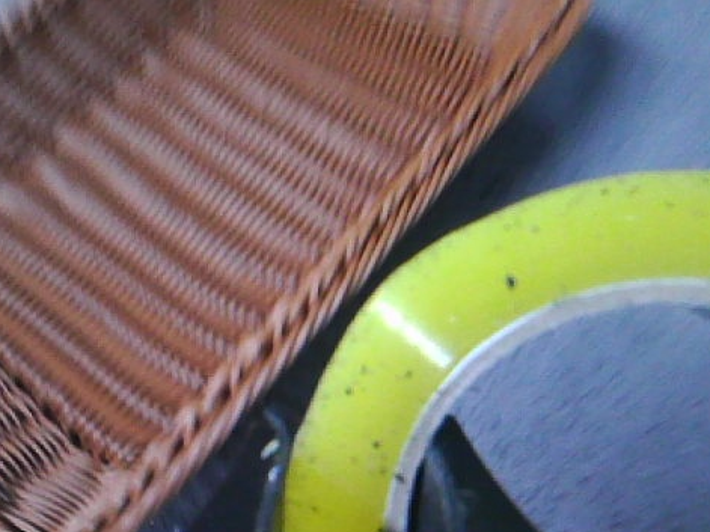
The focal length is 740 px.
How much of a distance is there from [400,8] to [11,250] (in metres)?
0.237

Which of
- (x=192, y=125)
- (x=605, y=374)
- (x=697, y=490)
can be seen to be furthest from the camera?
(x=192, y=125)

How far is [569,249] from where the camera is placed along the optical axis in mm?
83

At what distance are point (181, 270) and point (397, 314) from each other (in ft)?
0.897

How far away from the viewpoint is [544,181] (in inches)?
13.85

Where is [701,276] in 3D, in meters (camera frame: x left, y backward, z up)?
(-0.037, -0.080, -0.001)

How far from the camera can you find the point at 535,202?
9.0 cm

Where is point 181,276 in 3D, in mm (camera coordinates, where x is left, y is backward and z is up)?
(82, -345, -5)

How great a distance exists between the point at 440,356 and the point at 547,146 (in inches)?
11.68

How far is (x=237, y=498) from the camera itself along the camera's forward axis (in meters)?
0.089

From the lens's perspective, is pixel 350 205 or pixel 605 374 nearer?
pixel 605 374

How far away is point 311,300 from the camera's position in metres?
0.276

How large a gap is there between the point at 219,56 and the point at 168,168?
0.074 m

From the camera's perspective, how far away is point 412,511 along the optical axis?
3.49 inches

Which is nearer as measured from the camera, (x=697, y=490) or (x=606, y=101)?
(x=697, y=490)

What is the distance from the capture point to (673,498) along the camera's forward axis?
0.283m

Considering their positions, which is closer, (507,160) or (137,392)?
(137,392)

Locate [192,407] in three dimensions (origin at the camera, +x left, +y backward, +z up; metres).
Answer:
(0.057, -0.257, -0.050)

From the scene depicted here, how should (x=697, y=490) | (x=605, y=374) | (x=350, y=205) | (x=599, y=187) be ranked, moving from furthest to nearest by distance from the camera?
1. (x=350, y=205)
2. (x=605, y=374)
3. (x=697, y=490)
4. (x=599, y=187)

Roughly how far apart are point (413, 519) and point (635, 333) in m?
0.245

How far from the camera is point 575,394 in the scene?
1.053 feet

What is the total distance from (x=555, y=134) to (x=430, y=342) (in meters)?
0.302

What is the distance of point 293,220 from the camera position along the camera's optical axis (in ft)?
1.144
